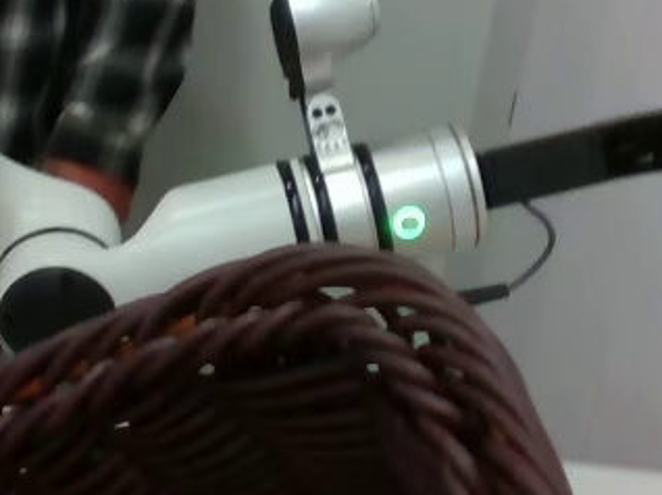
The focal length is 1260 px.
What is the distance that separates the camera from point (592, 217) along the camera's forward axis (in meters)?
1.086

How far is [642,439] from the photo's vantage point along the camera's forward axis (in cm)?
102.9

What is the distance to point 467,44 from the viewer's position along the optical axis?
1257 millimetres

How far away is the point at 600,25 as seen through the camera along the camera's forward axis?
1.061 metres

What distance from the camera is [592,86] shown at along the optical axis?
1077 millimetres

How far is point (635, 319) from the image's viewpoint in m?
1.025

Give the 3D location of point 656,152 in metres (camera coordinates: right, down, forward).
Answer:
(0.164, -0.048, 0.648)

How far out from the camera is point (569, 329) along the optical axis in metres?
1.138

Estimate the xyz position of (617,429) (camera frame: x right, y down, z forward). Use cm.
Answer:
(23.4, 14.9, 106.5)

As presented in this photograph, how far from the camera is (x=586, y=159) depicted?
640 millimetres

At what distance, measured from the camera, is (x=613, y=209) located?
41.48 inches

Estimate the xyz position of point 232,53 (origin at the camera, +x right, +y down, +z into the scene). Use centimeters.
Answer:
(-9.7, -19.2, 122.9)
